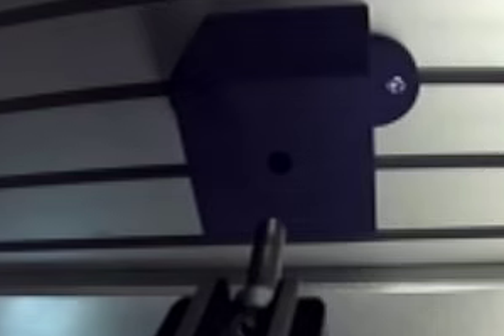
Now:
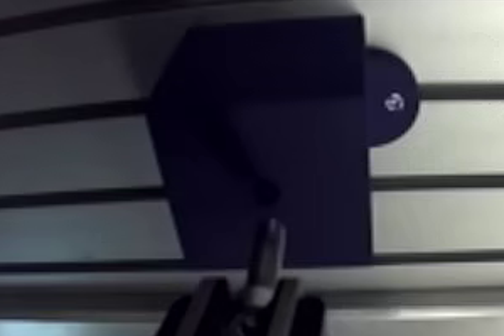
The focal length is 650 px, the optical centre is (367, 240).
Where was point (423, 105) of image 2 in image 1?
[422, 88]
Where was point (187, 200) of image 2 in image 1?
[208, 177]
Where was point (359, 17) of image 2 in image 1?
[364, 6]
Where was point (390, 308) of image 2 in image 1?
[391, 281]
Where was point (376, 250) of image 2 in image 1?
[379, 226]
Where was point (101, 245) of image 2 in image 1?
[118, 222]
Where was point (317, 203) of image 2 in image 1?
[326, 173]
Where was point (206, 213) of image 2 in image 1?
[223, 182]
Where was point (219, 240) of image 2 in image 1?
[235, 208]
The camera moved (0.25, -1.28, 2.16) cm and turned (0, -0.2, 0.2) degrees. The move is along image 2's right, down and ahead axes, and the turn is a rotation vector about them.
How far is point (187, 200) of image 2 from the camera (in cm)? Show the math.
Same point in image 1: (208, 177)
Lens distortion: too large to triangulate
Depth by eye ≈ 22.8 cm
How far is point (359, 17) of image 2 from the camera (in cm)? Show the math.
Same point in image 1: (364, 6)
Lens distortion: too large to triangulate
Depth by eye ≈ 25.2 cm
